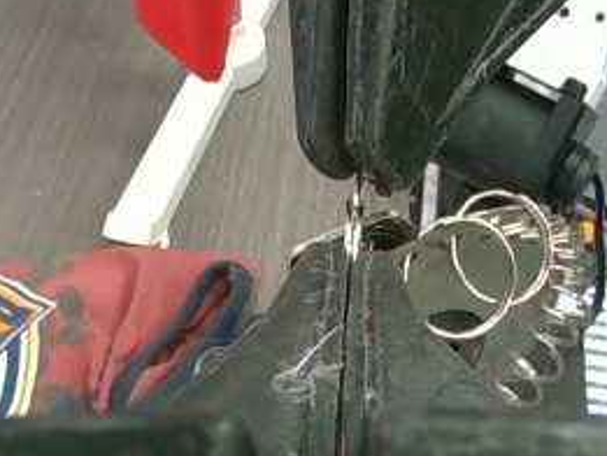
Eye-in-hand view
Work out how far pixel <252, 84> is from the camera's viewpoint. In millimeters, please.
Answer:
Around 665 millimeters.
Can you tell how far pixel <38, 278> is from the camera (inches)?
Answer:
Around 20.2 inches.
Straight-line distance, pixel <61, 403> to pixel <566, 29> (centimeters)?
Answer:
Around 31.3 centimeters.
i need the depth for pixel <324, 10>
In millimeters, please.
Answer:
Around 144 millimeters.
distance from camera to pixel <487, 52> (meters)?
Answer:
Around 0.153 meters.
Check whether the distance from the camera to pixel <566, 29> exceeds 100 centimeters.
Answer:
No.
